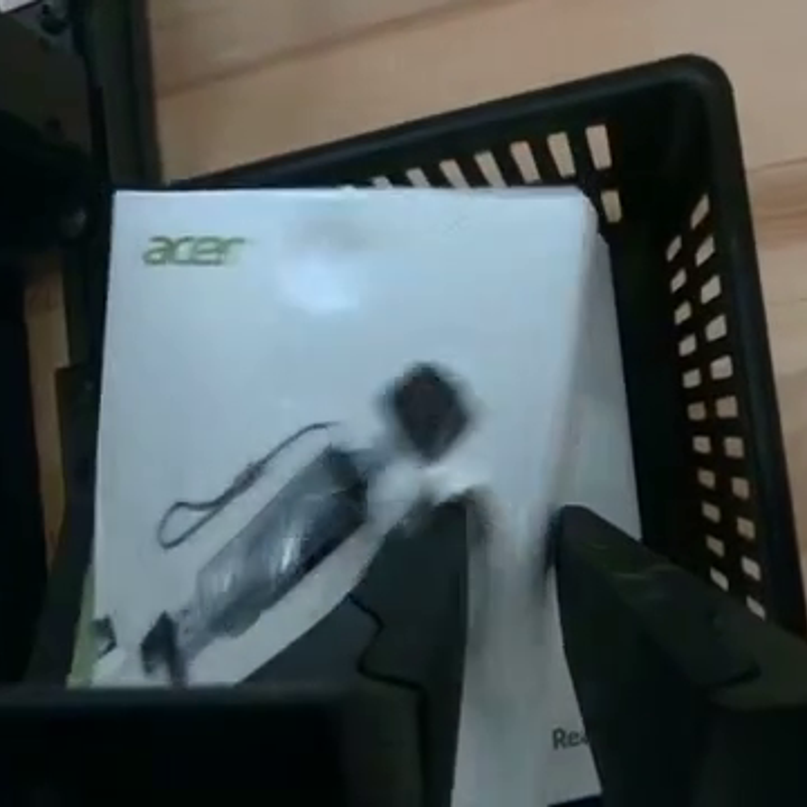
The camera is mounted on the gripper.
sideways + vertical offset from gripper axis to the white printed packet located at (328,337)
No need to be exact.
left: 3 centimeters; up: 3 centimeters

At what distance from the camera does the white printed packet located at (328,337) appear? No need to be exact.
roughly 11 centimeters

